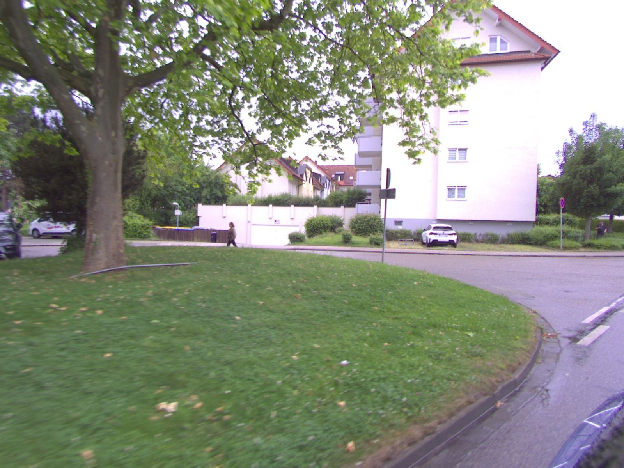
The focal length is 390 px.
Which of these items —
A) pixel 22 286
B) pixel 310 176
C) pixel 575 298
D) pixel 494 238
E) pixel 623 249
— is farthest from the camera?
pixel 310 176

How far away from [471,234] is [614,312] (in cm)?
2301

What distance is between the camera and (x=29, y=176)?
13.2 metres

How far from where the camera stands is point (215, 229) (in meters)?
34.0

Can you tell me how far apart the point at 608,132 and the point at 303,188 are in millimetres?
41106

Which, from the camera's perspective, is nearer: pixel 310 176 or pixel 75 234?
pixel 75 234

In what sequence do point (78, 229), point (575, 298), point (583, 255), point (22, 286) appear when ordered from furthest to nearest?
point (78, 229) > point (583, 255) > point (575, 298) > point (22, 286)

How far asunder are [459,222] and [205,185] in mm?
29739

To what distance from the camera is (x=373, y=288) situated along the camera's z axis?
6796 mm

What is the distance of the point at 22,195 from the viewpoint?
12.1 metres

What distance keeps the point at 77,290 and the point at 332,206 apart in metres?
33.4

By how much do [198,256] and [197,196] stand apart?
39416 millimetres

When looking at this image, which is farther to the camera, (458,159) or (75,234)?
(458,159)

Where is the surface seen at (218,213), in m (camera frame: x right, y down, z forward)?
(-9.64, -2.02, 39.45)

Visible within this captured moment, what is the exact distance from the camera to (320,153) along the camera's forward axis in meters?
10.9

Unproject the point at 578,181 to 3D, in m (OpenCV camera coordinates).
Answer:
(16.72, -3.16, 25.60)

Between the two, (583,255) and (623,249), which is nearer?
(583,255)

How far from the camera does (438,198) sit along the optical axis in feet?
100

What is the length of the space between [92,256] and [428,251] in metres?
18.2

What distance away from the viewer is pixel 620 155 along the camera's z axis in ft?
84.9

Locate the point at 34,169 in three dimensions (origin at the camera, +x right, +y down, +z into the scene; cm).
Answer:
(-935, -208, 1244)

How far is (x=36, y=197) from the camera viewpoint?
1278cm

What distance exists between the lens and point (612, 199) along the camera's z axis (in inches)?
998
